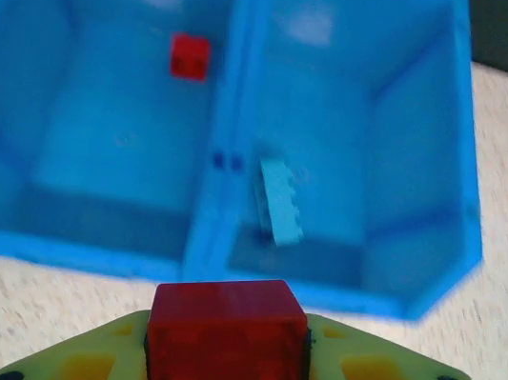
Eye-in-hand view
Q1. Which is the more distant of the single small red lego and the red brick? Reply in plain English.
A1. Measured from the camera, the farther of the single small red lego and the red brick is the single small red lego.

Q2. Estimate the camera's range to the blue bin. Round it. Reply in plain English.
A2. The distance from the camera to the blue bin comes out to 10 inches.

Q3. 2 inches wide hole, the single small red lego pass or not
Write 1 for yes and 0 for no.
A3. 1

